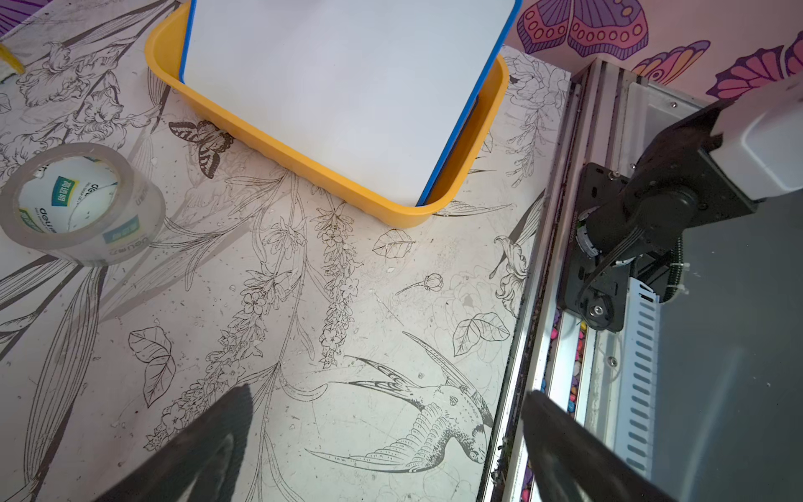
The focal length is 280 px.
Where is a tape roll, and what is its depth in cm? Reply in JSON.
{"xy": [82, 210], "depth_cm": 29.4}
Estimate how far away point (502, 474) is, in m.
0.263
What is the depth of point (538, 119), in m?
0.409
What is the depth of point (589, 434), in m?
0.071
